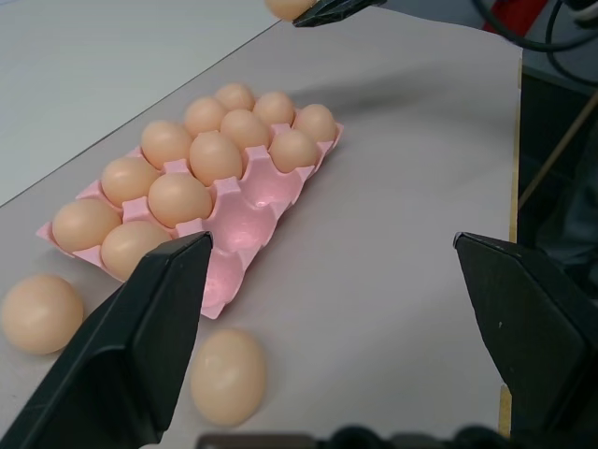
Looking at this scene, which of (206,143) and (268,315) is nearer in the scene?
(268,315)

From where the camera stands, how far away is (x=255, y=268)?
0.257m

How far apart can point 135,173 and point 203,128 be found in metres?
0.078

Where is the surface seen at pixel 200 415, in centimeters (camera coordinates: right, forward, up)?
(-5.1, 19.0, -9.9)

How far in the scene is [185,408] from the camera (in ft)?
0.629

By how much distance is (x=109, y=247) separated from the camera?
21.2 centimetres

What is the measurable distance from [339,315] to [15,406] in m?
0.182

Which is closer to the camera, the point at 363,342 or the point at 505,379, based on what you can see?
the point at 505,379

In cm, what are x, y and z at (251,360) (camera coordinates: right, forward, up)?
(-2.4, 18.5, -6.8)

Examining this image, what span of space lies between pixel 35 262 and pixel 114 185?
0.247 ft

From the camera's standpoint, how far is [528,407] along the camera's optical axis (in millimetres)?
71

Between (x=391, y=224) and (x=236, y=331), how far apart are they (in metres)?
0.157

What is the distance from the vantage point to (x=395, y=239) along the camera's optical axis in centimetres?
28.2

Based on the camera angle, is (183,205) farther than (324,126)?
No

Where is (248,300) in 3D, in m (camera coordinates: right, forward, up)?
(-0.033, 0.239, -0.048)

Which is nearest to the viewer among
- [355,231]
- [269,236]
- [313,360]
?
[313,360]

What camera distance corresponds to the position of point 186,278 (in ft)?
0.267

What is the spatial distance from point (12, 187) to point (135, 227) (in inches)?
5.93

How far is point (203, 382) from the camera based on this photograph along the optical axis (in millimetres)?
175

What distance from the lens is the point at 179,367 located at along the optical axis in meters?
0.077

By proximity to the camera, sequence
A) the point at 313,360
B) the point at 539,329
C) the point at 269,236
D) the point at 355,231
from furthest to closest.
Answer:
the point at 355,231 → the point at 269,236 → the point at 313,360 → the point at 539,329

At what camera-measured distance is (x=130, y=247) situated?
21.3 centimetres
